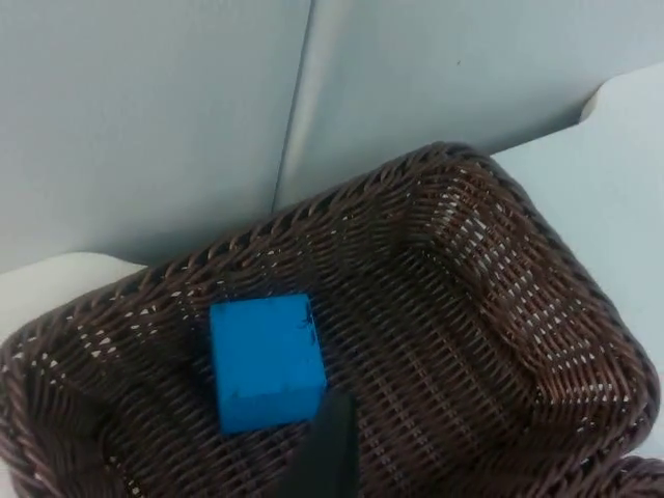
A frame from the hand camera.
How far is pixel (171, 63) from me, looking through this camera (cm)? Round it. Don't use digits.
twenty-seven centimetres
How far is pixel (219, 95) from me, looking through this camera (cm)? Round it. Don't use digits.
thirty-one centimetres
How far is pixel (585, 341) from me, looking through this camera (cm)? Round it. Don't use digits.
thirty-five centimetres
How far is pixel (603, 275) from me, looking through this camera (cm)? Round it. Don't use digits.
forty-four centimetres
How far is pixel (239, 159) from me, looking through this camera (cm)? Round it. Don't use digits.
thirty-seven centimetres
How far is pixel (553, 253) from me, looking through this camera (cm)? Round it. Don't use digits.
thirty-six centimetres
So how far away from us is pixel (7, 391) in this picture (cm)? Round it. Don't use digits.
twenty-seven centimetres
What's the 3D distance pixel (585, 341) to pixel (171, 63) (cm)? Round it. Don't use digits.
twenty-six centimetres
